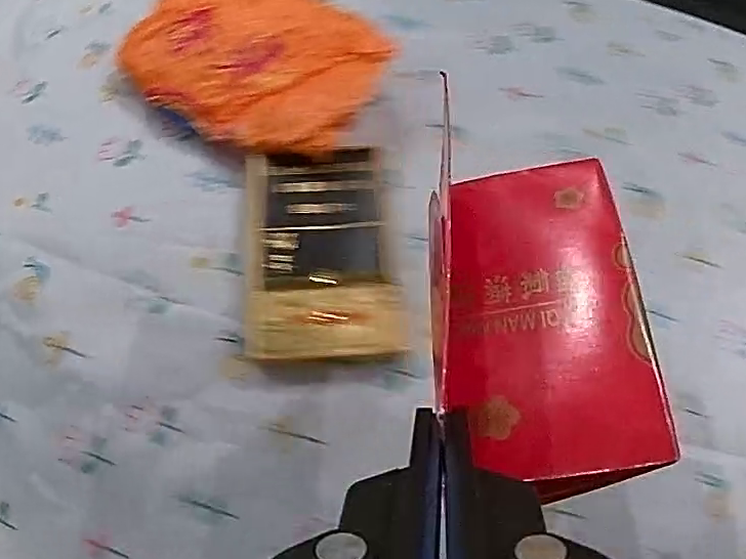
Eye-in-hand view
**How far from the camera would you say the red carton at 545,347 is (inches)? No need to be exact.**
roughly 6 in

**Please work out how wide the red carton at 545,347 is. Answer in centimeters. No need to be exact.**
roughly 5 cm

